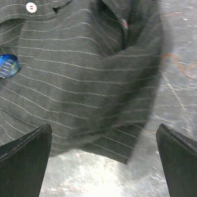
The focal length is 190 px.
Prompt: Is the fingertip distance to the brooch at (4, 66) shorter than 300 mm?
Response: Yep

